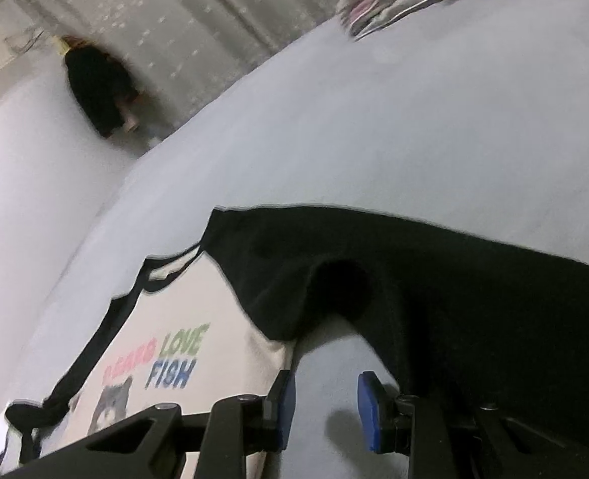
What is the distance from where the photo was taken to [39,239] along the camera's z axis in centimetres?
192.8

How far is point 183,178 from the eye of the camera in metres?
0.732

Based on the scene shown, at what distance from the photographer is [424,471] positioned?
0.185ft

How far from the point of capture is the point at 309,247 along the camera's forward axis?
253mm

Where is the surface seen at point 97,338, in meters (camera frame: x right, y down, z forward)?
(-0.278, 0.127, 0.462)

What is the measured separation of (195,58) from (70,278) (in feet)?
5.998

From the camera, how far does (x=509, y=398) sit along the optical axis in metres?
0.106

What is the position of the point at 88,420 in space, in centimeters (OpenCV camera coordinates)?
(-23.6, 19.0, 33.9)

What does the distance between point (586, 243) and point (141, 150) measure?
120.76 inches

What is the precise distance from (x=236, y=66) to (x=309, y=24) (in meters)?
0.568

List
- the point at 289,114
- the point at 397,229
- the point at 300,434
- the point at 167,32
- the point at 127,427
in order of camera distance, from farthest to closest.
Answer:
the point at 167,32 → the point at 289,114 → the point at 397,229 → the point at 300,434 → the point at 127,427

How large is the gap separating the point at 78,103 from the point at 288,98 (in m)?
2.500

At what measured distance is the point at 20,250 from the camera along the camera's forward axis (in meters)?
1.804

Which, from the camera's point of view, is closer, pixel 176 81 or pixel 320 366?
pixel 320 366

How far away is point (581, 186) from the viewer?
141 mm

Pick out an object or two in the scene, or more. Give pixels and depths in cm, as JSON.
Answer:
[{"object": "black sleeve", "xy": [498, 306], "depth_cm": 12.7}]

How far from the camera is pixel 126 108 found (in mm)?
2440

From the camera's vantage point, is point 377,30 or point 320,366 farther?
point 377,30
